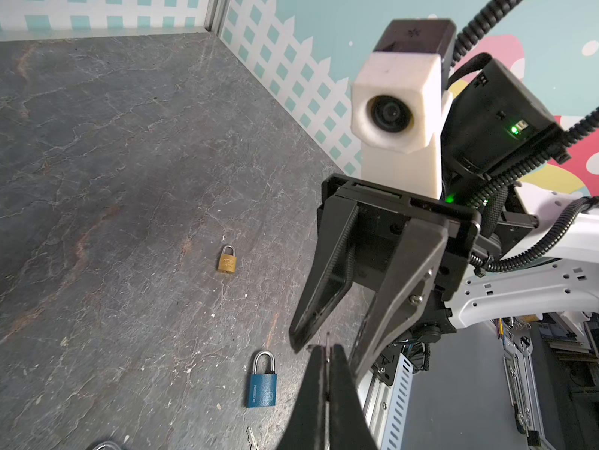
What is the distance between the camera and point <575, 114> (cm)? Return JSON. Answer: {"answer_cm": 40.0}
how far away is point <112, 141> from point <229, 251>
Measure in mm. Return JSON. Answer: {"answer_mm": 233}
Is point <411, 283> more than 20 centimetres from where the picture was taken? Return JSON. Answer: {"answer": false}
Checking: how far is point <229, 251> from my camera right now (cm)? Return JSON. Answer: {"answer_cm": 42.0}
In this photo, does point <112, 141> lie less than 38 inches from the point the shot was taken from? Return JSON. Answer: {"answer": true}
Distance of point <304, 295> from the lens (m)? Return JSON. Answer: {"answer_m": 0.125}
